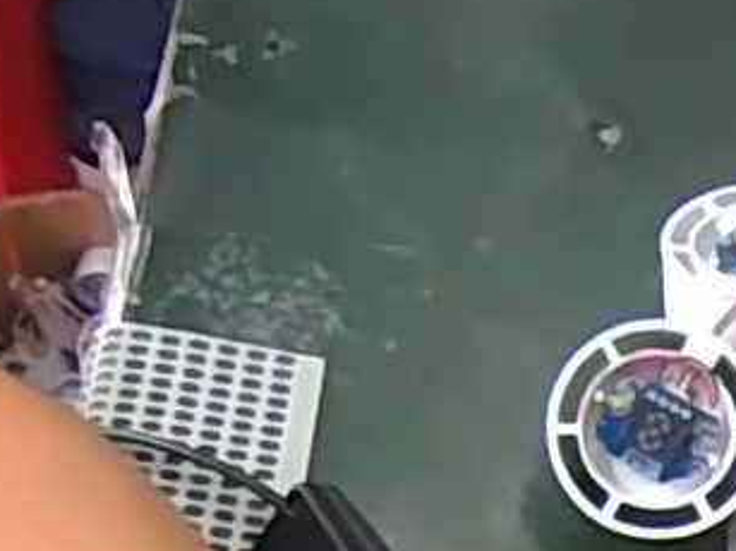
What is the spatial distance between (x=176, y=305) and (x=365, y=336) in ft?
0.174

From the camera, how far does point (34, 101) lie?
3.466 ft

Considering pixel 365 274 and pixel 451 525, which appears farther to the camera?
pixel 365 274

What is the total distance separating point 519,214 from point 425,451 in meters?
0.084

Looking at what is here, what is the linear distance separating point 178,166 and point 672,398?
0.162m

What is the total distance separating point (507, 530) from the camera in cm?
36.9

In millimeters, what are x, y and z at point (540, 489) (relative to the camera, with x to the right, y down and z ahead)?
(46, 57, 379)

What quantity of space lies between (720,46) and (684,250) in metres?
0.115

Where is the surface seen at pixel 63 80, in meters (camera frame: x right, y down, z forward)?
(-0.218, -0.140, 1.053)

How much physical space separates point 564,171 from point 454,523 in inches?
4.86

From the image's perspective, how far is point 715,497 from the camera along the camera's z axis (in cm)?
34.7

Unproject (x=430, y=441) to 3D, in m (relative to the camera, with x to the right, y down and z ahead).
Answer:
(0.017, 0.045, 0.385)

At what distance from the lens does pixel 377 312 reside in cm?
40.5

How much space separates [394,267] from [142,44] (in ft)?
1.963

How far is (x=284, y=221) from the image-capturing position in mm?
417

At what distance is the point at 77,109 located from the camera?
1064mm

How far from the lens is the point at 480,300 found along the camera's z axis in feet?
1.359

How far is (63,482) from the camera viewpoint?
0.299 m

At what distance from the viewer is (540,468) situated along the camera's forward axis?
383mm
